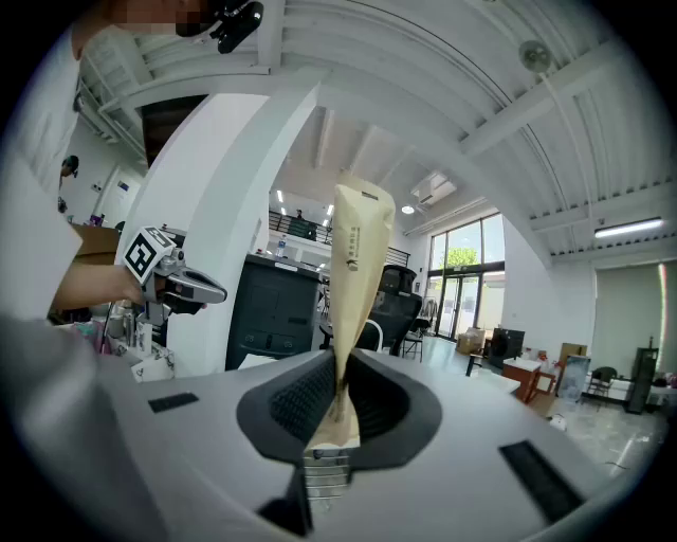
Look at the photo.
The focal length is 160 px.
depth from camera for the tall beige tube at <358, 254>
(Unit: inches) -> 4.2 inches
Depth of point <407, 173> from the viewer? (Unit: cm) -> 470.4 centimetres
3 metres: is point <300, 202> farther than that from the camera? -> Yes
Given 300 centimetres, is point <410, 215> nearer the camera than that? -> No
